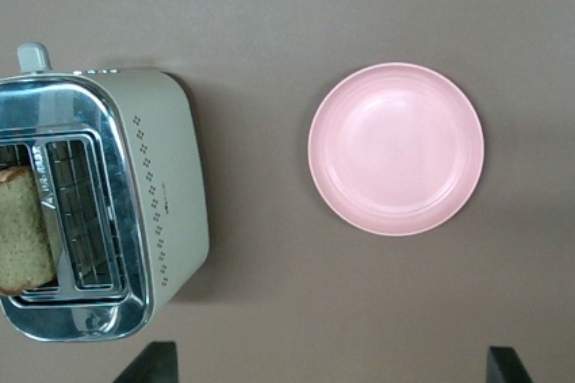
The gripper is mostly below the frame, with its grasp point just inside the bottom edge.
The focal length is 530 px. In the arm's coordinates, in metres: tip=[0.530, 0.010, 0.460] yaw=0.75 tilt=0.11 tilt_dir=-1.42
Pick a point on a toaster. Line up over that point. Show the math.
Toaster: pixel (106, 137)
Spot straight below the gripper: (381, 159)
Offset right in the picture ≈ -0.230 m
Offset up in the picture ≈ 0.048 m
Picture right, in the arm's axes = (cos(yaw), sin(yaw)) = (cos(0.75), sin(0.75)) = (0.732, 0.682)
Picture up, in the arm's axes = (-sin(yaw), cos(yaw)) = (-0.682, 0.732)
Move = offset right · picture right + offset up · picture up = -0.230 · (0.732, 0.682) + 0.048 · (-0.682, 0.732) = (-0.201, -0.122) m
New position = tip + move = (0.530, 0.010) + (-0.201, -0.122) = (0.329, -0.112) m
Length of the move = √((-0.201)² + (-0.122)²) = 0.235 m
Lined up before the move (within 0.02 m)? 0.235 ≥ 0.02, so no
